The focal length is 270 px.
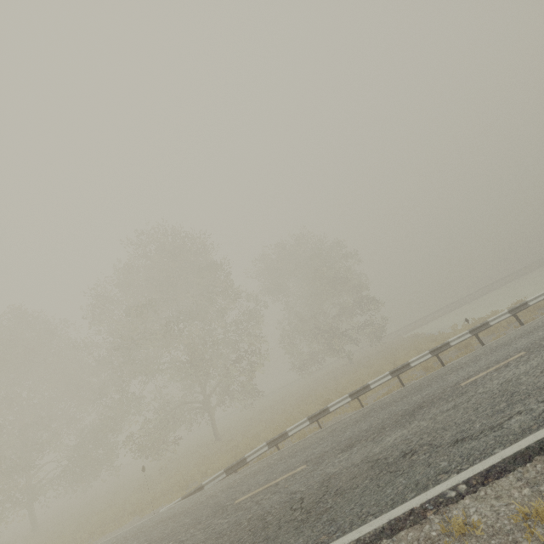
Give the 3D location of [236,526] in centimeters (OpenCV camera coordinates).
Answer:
(-82, 590, 630)

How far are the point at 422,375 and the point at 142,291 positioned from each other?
880 inches

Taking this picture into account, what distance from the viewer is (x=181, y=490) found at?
512 inches

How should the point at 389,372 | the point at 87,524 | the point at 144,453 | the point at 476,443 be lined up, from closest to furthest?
the point at 476,443
the point at 389,372
the point at 87,524
the point at 144,453

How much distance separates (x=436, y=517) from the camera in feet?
13.4

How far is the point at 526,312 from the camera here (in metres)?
14.3

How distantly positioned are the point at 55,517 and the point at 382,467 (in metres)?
30.7

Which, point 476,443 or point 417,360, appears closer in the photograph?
point 476,443

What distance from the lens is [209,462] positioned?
14.9m

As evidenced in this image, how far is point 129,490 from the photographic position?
1980 cm

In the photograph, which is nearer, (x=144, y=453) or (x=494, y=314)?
(x=494, y=314)

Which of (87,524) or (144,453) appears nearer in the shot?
(87,524)

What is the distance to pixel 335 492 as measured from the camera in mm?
5746

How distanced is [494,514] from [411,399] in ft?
18.3

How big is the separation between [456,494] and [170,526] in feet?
27.6

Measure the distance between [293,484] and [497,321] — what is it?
11091 mm

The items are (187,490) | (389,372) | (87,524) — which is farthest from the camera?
(87,524)

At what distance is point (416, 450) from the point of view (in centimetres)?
582

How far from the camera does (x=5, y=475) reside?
16594 mm

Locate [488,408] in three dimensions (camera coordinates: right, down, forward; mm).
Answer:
(4840, 3052, 6086)

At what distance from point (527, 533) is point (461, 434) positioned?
2.49m
